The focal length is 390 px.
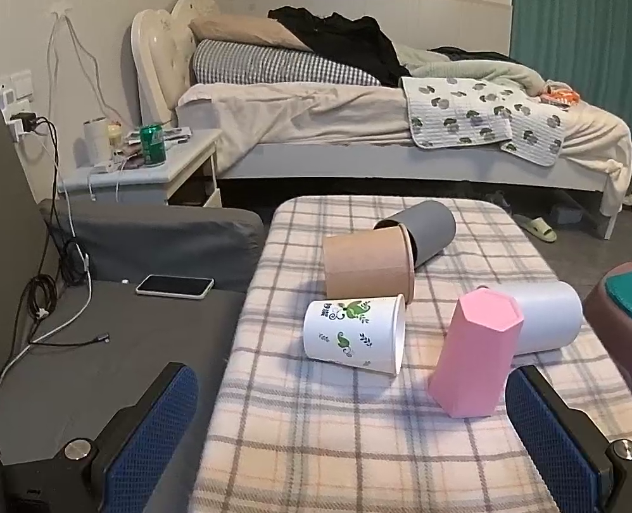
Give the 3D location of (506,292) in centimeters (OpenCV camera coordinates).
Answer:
(16.9, 3.2, 31.6)

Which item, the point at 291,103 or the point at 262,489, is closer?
the point at 262,489

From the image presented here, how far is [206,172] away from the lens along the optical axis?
1369 mm

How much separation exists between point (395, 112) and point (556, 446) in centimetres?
143.2

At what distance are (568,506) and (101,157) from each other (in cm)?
125.3

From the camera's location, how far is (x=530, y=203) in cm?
172.6

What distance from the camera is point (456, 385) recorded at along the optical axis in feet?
0.912

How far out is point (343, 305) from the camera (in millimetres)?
331

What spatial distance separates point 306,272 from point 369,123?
3.453ft

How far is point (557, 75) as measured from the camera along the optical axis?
2.455m

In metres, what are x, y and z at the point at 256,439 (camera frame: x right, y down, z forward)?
(-0.049, 0.143, 0.280)

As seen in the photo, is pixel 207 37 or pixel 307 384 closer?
pixel 307 384

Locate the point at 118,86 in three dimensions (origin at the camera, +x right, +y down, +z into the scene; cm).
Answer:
(-74.4, -62.2, 121.7)

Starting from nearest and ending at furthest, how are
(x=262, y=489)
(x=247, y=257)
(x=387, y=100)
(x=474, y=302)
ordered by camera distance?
(x=262, y=489), (x=474, y=302), (x=247, y=257), (x=387, y=100)

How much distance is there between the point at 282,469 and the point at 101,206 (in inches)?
30.74

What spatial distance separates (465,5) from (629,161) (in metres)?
1.757

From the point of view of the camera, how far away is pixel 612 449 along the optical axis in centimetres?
5.7

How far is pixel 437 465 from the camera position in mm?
251

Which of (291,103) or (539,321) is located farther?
(291,103)

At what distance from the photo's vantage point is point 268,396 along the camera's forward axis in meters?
0.317

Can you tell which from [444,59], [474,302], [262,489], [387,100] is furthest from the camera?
[444,59]

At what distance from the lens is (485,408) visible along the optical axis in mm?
280

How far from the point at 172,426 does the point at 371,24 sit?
179.4cm
